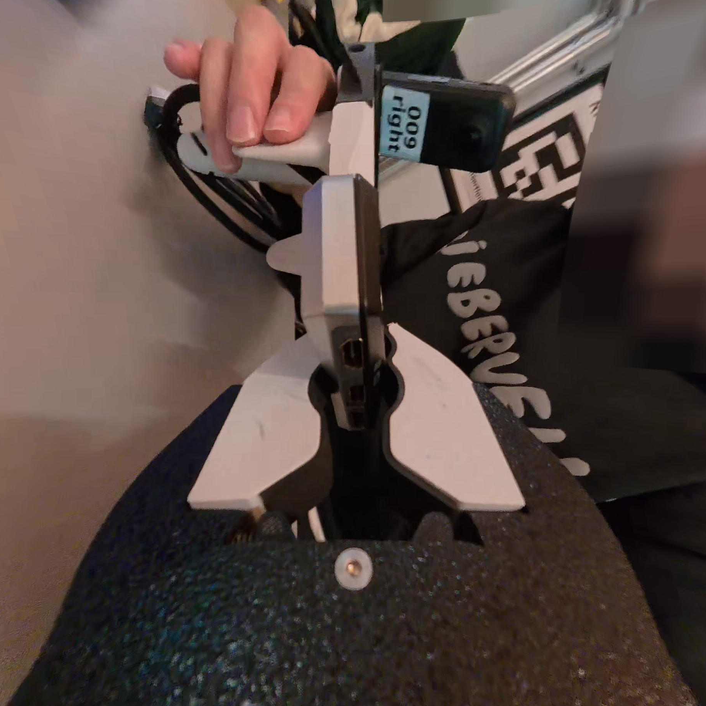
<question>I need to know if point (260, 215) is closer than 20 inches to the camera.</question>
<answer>yes</answer>
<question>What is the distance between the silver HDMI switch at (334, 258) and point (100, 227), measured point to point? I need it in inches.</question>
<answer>8.4 inches</answer>
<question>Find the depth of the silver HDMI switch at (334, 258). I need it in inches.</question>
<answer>2.5 inches</answer>
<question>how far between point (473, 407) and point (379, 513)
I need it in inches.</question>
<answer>10.6 inches</answer>
